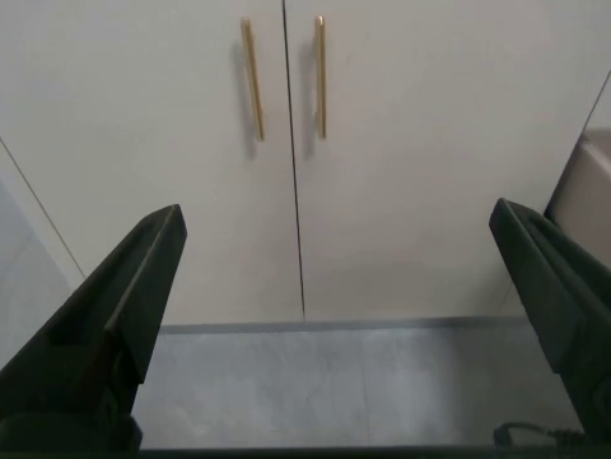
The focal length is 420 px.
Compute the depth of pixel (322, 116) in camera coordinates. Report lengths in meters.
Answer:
0.513m
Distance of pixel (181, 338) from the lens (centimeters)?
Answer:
94.1cm
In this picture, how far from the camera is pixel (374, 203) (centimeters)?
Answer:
64.4cm
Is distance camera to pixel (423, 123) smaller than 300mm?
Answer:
No
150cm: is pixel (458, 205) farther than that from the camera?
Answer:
No
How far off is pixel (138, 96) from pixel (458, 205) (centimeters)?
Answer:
48.9cm
